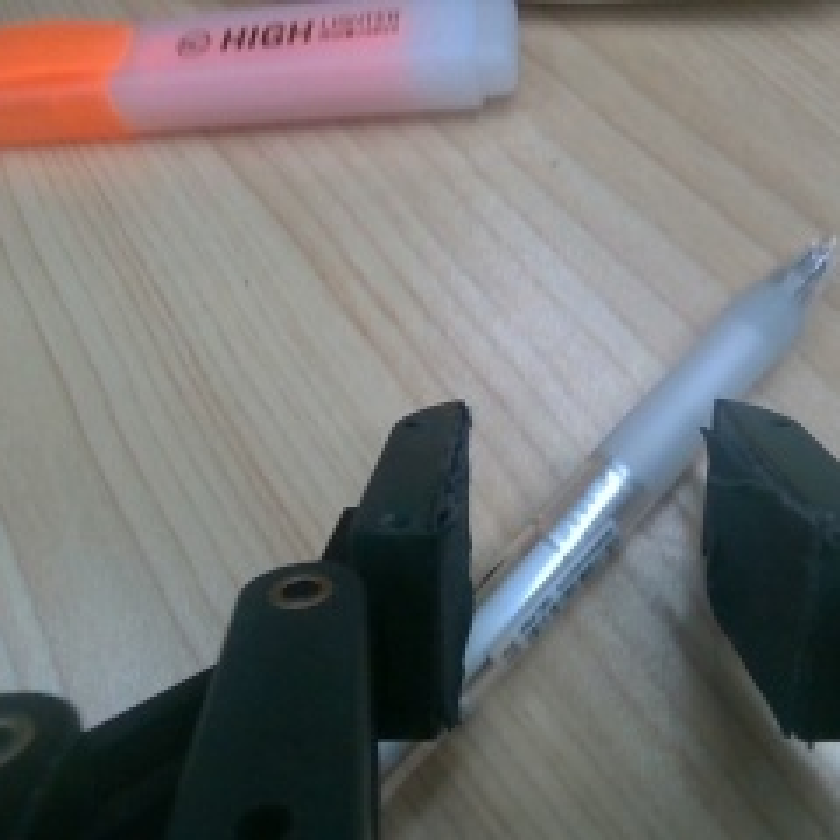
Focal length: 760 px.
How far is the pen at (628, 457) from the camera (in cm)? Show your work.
Real size ≈ 1.1 cm
Endpoints: (606, 437), (664, 489)
Size in pixels = sqrt((664 - 606)^2 + (489 - 437)^2) = 78 px
Depth = focal length * real size / size in pixels = 760 * 1.1 / 78 = 10.7 cm
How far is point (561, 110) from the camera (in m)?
0.152
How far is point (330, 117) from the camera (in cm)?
15.3
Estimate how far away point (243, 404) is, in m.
0.129
